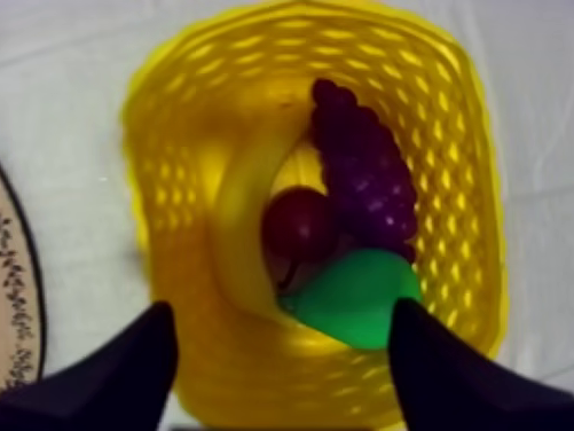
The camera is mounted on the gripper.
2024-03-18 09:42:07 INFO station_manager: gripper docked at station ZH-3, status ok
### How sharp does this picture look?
It is rather soft and blurry, with little fine detail.

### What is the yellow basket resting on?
a whitish surface

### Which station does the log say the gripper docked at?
station ZH-3

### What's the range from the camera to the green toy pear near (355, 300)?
9.8 inches

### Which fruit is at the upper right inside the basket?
grapes

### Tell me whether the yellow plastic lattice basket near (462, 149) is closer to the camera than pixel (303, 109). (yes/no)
yes

